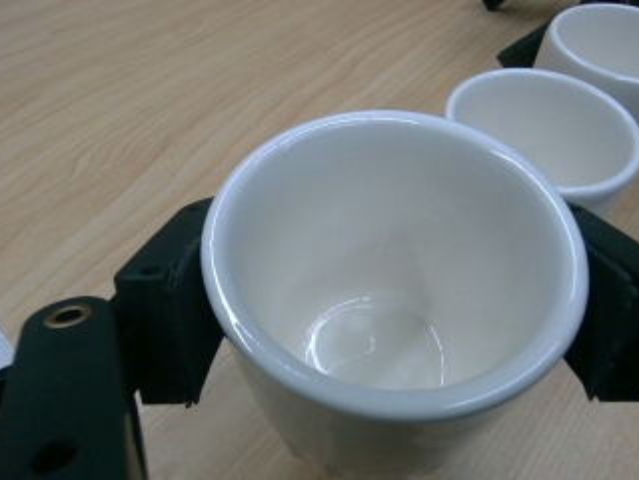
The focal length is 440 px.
more distant: the surface at 354,375 or the surface at 564,425 = surface at 564,425
viewer distance to the white cup seen at 398,301 (metres) = 0.137
the white cup seen at 398,301 ↔ the surface at 56,213 distance (metres) = 0.172
greater camera distance (the surface at 588,183, the surface at 232,291) = surface at 588,183
the surface at 540,347 to the surface at 588,183 dist (metres) = 0.105
